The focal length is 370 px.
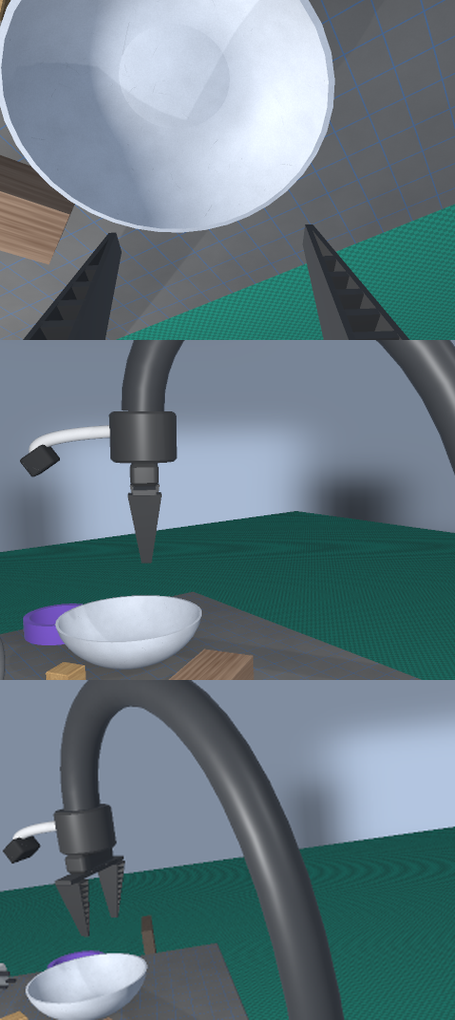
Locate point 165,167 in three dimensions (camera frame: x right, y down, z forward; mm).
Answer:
(-40, -2, 241)

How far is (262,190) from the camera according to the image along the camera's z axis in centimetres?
22.3

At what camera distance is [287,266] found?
0.325m

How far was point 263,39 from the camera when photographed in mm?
197

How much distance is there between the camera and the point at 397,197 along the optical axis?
0.938 ft

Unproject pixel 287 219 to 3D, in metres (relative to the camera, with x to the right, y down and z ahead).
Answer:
(0.047, 0.038, 0.293)

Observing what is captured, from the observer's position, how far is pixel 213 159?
240 mm

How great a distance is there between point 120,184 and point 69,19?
9.9cm

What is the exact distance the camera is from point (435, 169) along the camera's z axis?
0.272 meters

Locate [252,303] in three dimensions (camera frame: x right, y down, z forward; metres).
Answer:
(0.102, 0.554, 1.558)

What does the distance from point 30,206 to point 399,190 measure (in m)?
0.258

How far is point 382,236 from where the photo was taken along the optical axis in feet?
4.490

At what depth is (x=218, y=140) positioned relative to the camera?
9.41 inches

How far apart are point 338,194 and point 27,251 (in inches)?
8.89

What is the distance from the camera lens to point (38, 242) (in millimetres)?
249
